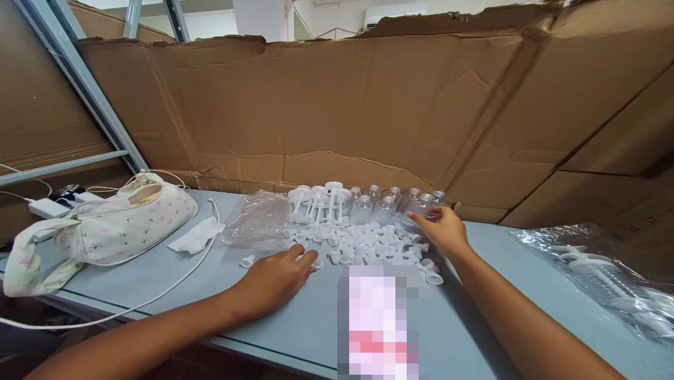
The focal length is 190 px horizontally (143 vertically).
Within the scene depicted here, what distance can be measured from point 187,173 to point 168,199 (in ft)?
0.89

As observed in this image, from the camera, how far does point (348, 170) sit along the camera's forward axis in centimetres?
50.6

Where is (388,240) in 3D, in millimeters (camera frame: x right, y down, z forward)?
(100, 137, 421)

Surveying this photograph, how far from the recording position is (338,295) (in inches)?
13.06

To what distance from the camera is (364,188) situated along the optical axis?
525mm

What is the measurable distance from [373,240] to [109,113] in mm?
773

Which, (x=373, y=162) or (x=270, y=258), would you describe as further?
(x=373, y=162)

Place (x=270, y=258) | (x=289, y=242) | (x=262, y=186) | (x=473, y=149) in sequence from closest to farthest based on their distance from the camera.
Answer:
(x=270, y=258), (x=289, y=242), (x=473, y=149), (x=262, y=186)

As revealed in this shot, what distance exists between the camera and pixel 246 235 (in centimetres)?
34.6

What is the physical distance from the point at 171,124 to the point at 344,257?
24.19 inches

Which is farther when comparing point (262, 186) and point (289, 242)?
point (262, 186)

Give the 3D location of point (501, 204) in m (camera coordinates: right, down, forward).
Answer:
(0.376, 0.046, 0.539)

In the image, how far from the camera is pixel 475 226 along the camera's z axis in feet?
1.88

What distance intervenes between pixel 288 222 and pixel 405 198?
30.2 centimetres

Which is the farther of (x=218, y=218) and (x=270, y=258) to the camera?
(x=218, y=218)

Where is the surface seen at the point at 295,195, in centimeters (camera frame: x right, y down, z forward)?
(-11.1, 1.9, 48.9)

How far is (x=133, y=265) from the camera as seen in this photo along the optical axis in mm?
271

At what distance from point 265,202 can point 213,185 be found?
0.23m

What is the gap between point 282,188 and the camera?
1.759 ft

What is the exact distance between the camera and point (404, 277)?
0.34m

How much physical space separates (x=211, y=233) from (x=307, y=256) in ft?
0.78

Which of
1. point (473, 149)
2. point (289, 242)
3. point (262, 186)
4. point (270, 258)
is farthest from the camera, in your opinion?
point (262, 186)

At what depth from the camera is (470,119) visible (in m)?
0.42
